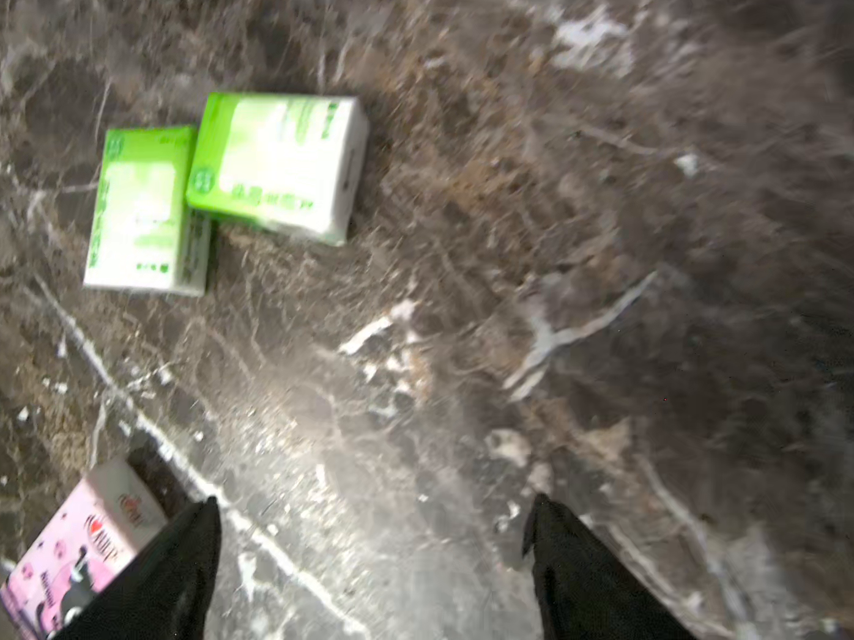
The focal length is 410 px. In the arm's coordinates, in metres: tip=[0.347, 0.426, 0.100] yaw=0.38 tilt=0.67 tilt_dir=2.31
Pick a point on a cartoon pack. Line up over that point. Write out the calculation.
Cartoon pack: at (73, 547)
Where the gripper would land: (422, 442)
Offset right in the picture ≈ -0.152 m
Offset up in the picture ≈ -0.047 m
Picture right, in the arm's axes = (cos(yaw), sin(yaw)) = (cos(0.38), sin(0.38)) = (0.929, 0.371)
Picture up, in the arm's axes = (-sin(yaw), cos(yaw)) = (-0.371, 0.929)
Move = offset right * picture right + offset up * picture up = -0.152 * (0.929, 0.371) + (-0.047) * (-0.371, 0.929) = (-0.124, -0.100) m
Goal = tip + move = (0.347, 0.426) + (-0.124, -0.100) = (0.223, 0.326) m
Length of the move = sqrt((-0.124)^2 + (-0.100)^2) = 0.159 m
Lined up already (within 0.02 m)? 0.159 >= 0.02, so no
